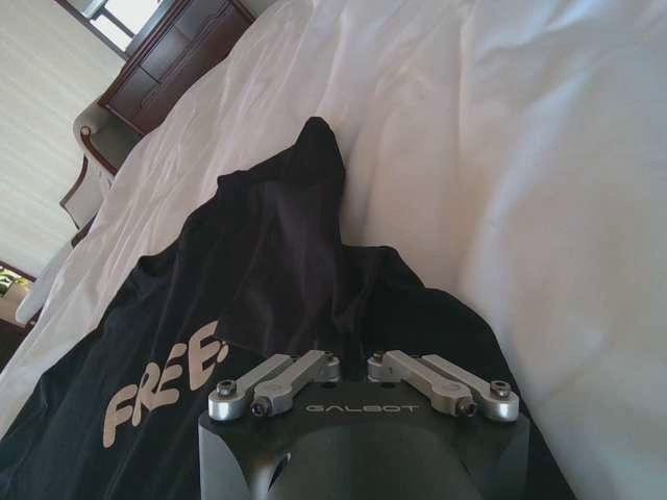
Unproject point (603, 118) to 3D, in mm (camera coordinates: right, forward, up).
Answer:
(127, 187, 63)

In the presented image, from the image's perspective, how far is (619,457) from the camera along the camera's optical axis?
12.6cm

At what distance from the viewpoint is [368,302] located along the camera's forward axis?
0.219 metres

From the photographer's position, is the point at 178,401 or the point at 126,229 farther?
the point at 126,229

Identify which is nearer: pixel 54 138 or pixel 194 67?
pixel 194 67

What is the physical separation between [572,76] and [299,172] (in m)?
0.223

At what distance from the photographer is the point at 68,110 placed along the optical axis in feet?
10.513

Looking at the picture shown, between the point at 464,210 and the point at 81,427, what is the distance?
39.9cm

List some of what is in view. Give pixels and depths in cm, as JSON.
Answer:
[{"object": "sleeve", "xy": [301, 218], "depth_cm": 31.3}]

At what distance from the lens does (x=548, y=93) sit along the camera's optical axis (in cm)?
21.5

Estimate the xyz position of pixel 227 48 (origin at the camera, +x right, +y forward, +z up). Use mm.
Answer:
(-675, 2699, 1369)

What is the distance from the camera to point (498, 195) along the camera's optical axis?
206 mm

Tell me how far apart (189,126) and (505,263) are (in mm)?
882

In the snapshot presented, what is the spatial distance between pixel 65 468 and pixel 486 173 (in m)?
0.425

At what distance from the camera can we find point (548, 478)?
13.6cm

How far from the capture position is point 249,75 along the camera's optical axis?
83.2cm

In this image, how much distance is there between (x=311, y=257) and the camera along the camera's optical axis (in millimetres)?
279

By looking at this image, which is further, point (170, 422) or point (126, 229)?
point (126, 229)
